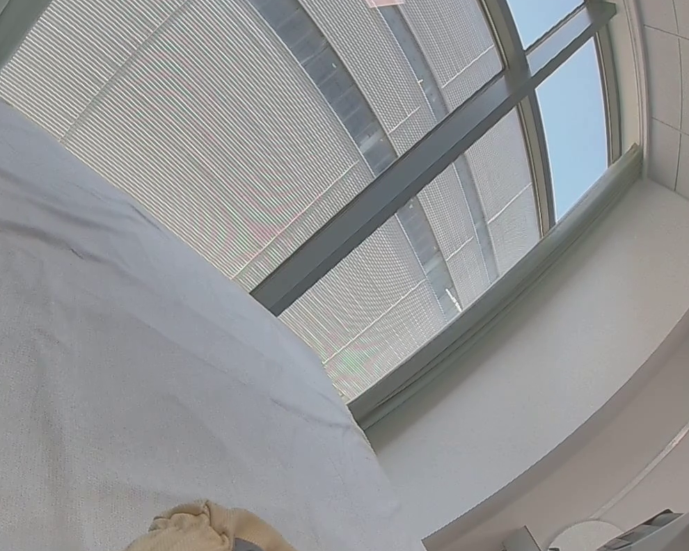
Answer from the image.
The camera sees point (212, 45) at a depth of 1.0 m.
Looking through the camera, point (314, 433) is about 0.8 m away.
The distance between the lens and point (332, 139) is 1.4 m.
